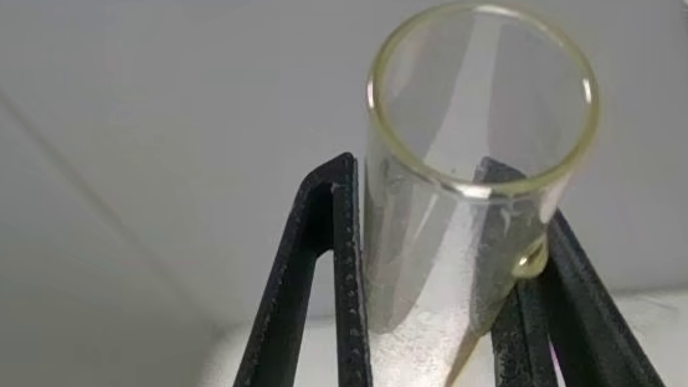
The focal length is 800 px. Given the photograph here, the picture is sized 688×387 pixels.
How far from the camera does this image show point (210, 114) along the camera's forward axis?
1.606 ft

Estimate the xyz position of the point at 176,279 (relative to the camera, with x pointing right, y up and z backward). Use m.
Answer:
(-0.132, -0.069, -0.637)

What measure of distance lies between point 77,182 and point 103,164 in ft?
0.125

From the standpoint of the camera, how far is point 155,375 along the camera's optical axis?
0.773m

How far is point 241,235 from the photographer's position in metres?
0.573

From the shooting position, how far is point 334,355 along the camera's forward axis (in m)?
0.594

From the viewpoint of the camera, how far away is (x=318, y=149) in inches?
19.17

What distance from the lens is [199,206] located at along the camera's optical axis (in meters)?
0.560

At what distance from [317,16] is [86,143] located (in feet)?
0.692

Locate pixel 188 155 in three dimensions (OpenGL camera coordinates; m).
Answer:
(-0.101, 0.024, -0.523)

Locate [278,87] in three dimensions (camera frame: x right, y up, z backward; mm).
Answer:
(-37, 60, -459)

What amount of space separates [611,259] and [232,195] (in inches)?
9.77

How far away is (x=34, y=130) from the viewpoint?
544 millimetres

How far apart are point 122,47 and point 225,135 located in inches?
3.16

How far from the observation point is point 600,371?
0.289 feet

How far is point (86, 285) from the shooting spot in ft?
2.235
